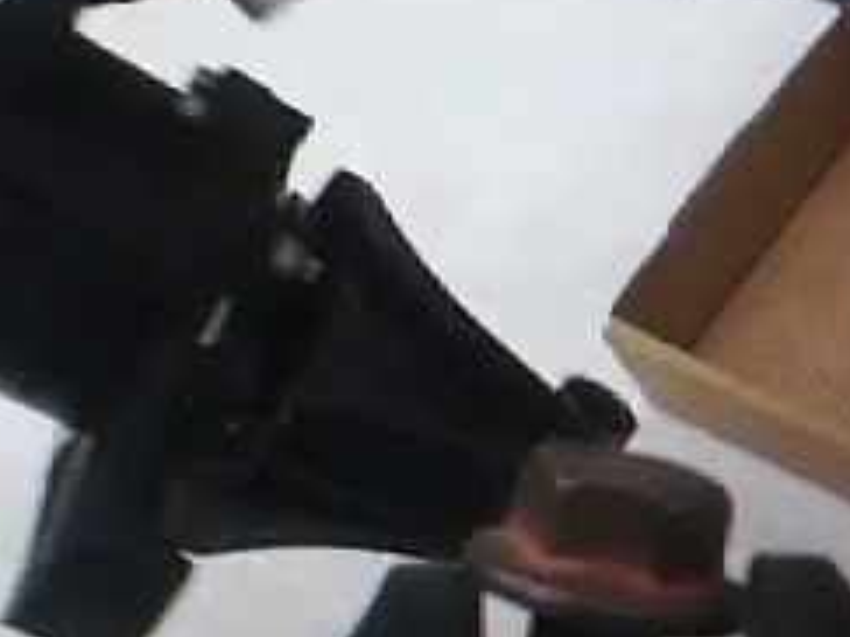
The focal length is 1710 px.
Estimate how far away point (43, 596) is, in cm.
27.8
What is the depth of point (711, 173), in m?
0.523
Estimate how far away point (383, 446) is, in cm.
31.3
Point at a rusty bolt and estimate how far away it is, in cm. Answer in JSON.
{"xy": [606, 537], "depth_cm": 11.7}
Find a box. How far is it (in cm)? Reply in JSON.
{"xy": [757, 316], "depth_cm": 52.7}
